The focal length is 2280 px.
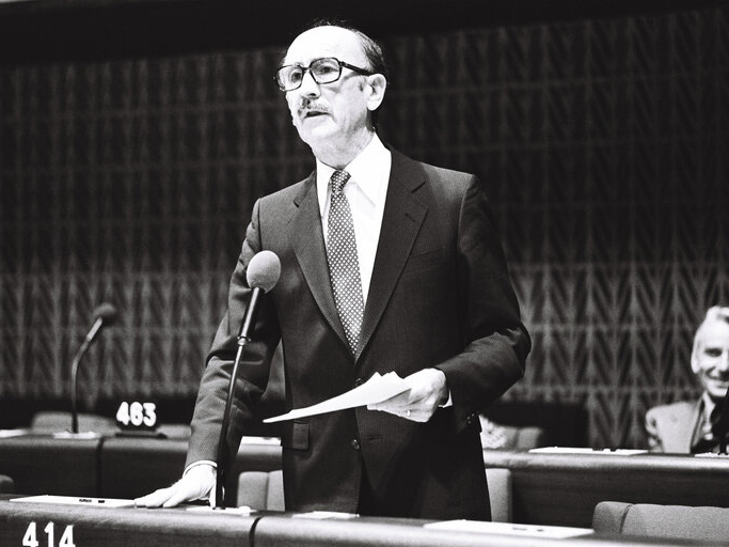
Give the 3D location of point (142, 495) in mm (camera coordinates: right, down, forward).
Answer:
(-804, 802, 8267)

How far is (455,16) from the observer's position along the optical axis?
39.0 ft

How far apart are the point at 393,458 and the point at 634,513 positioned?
535 millimetres

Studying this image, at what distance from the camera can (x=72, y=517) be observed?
161 inches

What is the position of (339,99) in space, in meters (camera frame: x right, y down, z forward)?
(-0.05, -0.35, 4.56)

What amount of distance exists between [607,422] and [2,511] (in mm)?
8249

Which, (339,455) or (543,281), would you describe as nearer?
(339,455)

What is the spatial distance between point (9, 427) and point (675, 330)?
423cm

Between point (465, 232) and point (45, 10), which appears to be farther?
point (45, 10)

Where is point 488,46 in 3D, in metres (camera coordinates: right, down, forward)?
(0.69, -1.26, 12.73)

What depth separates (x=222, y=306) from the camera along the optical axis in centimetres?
1381

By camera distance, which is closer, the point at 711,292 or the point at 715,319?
the point at 715,319

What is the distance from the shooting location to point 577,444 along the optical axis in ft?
38.2

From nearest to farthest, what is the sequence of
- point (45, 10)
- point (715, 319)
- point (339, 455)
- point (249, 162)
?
point (339, 455) < point (715, 319) < point (45, 10) < point (249, 162)

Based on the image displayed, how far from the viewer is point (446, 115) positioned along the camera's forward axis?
12913 mm

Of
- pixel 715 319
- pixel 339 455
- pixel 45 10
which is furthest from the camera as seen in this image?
pixel 45 10

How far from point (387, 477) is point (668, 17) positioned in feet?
26.3

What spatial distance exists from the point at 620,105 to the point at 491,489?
593 cm

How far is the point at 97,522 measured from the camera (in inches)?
158

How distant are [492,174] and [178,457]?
189 inches

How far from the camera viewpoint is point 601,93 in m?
12.3

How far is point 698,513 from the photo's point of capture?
4.54 meters

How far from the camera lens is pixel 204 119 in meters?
13.9
